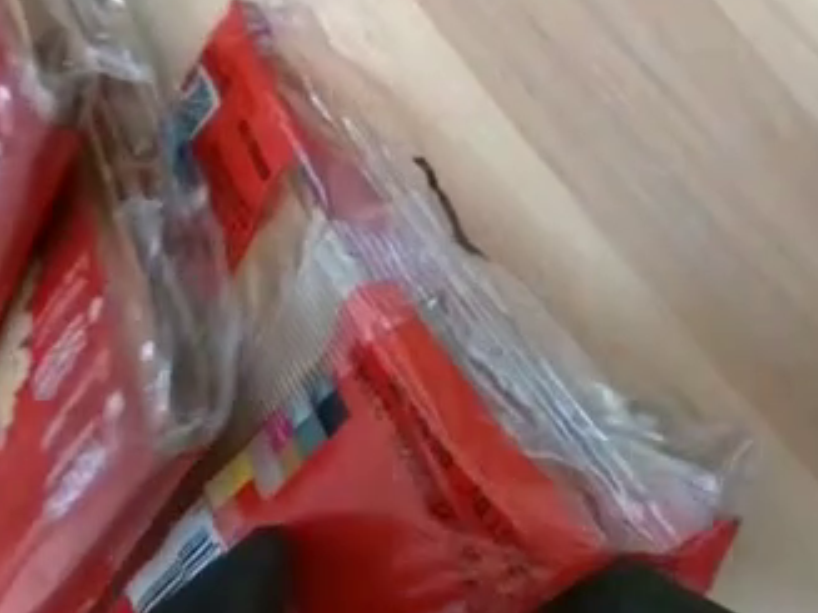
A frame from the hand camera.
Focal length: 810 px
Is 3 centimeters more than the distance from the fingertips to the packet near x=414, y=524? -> Yes.
